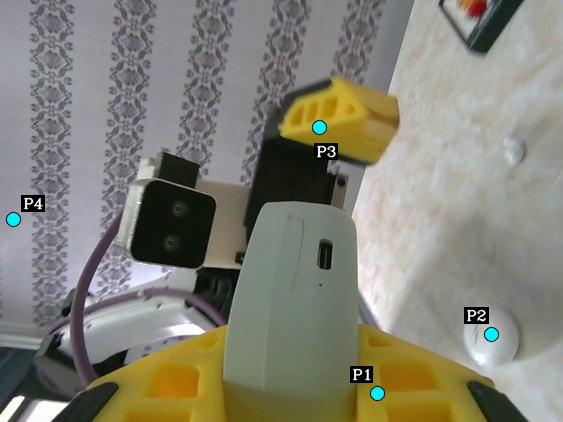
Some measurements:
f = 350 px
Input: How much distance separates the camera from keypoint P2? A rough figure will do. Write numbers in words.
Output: twenty-eight centimetres
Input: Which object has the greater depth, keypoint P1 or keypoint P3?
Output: keypoint P3
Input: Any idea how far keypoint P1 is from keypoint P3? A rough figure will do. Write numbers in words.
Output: twelve centimetres
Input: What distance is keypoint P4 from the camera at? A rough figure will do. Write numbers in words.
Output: seventy-one centimetres
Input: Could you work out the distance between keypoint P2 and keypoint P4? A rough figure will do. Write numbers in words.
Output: eighty-five centimetres
